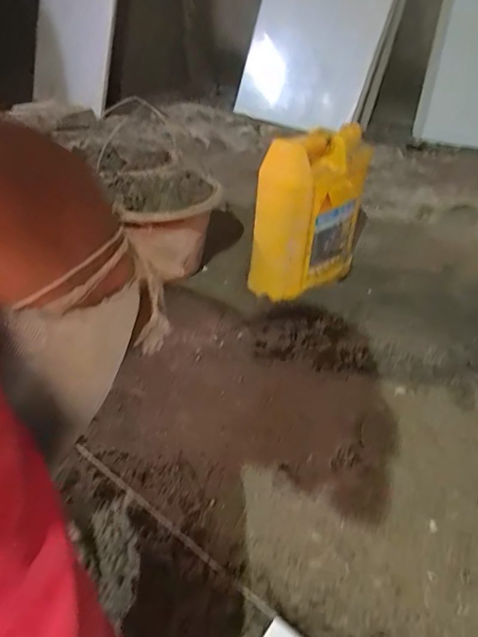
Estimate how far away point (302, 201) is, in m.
0.740
